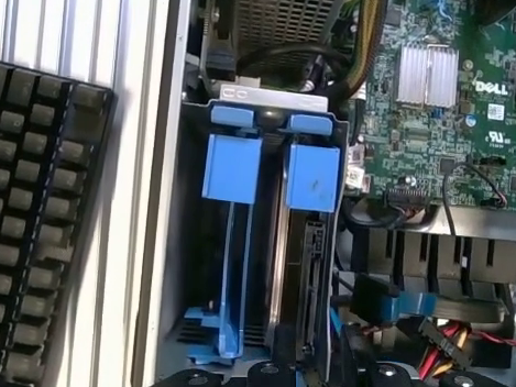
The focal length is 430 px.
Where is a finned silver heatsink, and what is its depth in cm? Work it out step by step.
Location: (427, 81)
Edge pixels: (425, 104), (431, 45)
Span in pixels = √((431 − 425)² + (104 − 45)²) = 59 px
Actual span ≈ 4.5 cm
Depth = focal length × actual span ÷ span in pixels = 430 × 4.5 ÷ 59 = 32.8 cm
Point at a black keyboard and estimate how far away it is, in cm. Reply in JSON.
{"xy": [21, 131], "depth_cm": 28.8}
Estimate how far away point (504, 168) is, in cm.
33.4
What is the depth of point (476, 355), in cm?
24.4
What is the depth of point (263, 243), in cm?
21.7
